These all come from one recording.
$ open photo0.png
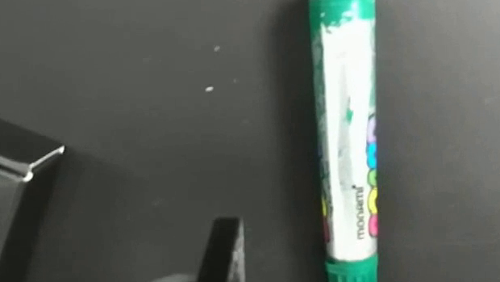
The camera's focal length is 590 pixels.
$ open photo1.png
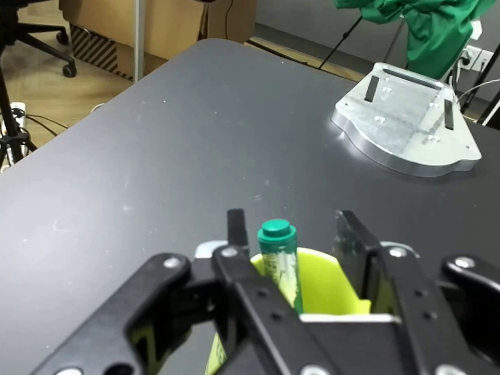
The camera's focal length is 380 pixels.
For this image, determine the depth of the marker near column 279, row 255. 16.6 centimetres
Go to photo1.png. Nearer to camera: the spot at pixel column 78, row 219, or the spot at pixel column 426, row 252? the spot at pixel column 78, row 219
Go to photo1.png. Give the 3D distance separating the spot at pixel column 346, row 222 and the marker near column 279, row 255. 3.1 centimetres
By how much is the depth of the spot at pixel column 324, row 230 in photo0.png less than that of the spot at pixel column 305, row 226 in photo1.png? 17.6 centimetres
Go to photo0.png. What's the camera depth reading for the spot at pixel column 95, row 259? 20.8 centimetres
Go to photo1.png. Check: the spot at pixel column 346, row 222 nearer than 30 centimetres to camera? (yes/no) yes
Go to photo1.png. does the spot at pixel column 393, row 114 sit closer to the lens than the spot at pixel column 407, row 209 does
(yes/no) no
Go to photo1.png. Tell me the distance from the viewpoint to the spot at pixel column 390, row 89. 61.0 centimetres
